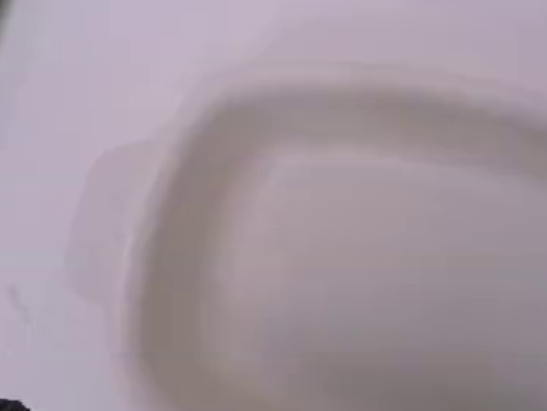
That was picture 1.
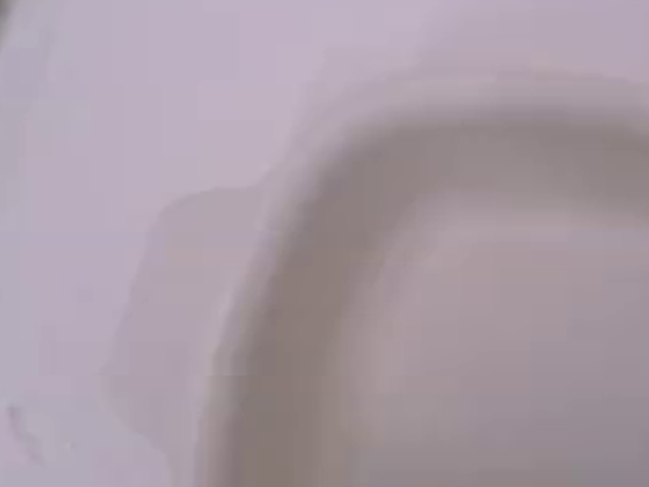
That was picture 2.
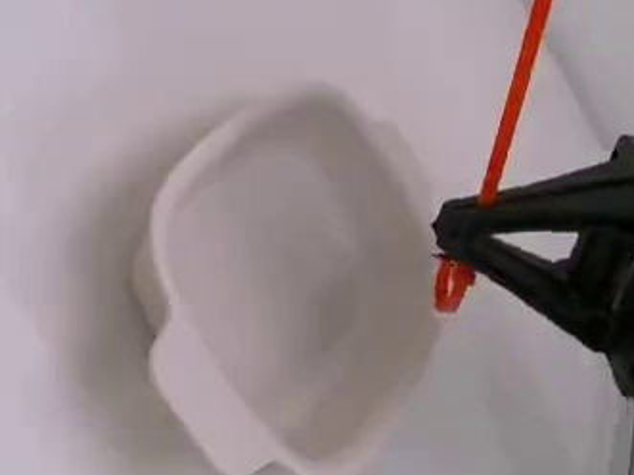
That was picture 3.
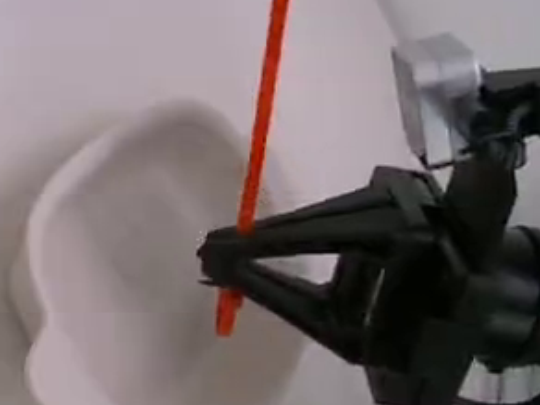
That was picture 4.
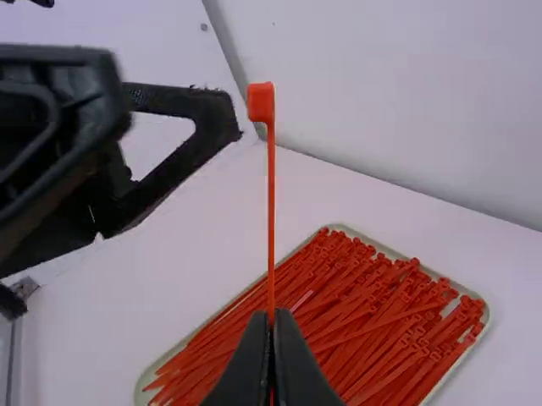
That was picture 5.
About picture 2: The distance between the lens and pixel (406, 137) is 21.2 centimeters.
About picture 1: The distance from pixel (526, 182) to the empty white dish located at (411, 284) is 5.9 centimeters.
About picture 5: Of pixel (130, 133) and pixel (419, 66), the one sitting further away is pixel (130, 133).
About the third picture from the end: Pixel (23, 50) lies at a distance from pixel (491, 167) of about 18.9 centimeters.
